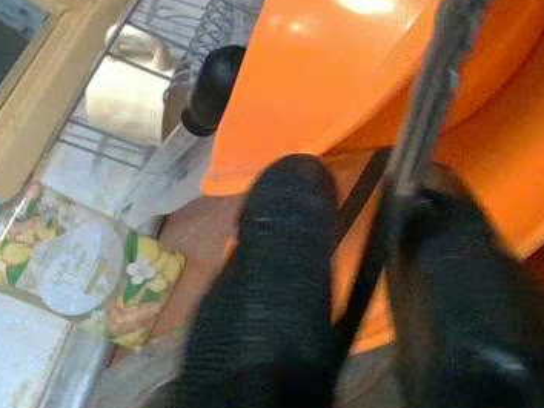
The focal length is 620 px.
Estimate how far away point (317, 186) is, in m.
0.09
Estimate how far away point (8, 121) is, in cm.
60.1
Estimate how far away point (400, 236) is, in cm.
8.2
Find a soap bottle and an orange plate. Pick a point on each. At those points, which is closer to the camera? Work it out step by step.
Soap bottle: pixel (54, 252), depth ≈ 41.1 cm
Orange plate: pixel (538, 151), depth ≈ 18.5 cm
Depths: 18.5 < 41.1
Closer to the camera: orange plate
